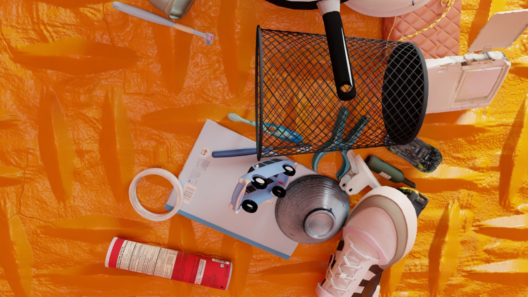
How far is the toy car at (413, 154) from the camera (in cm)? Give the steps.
Edge pixels: (386, 135), (437, 166)
Physical span across the line of sight ≈ 10.2 cm
Span in the image = √((437 − 386)² + (166 − 135)²) = 60 px
Focal length ≈ 380 px
Distance = focal length × physical span ÷ span in the image = 380 × 10.2 ÷ 60 = 64.6 cm
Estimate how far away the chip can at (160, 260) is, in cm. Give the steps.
Edge pixels: (107, 251), (230, 276)
Physical span across the line of sight ≈ 22.4 cm
Span in the image = √((230 − 107)² + (276 − 251)²) = 126 px
Distance = focal length × physical span ÷ span in the image = 380 × 22.4 ÷ 126 = 67.6 cm
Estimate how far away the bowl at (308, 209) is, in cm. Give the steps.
Edge pixels: (275, 209), (350, 209)
Physical span across the line of sight ≈ 12.9 cm
Span in the image = 350 − 275 = 75 px
Distance = focal length × physical span ÷ span in the image = 380 × 12.9 ÷ 75 = 65.4 cm
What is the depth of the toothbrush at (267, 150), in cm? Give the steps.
Edge pixels: (211, 154), (311, 147)
Physical span across the line of sight ≈ 16.8 cm
Span in the image = √((311 − 211)² + (154 − 147)²) = 100 px
Distance = focal length × physical span ÷ span in the image = 380 × 16.8 ÷ 100 = 63.8 cm
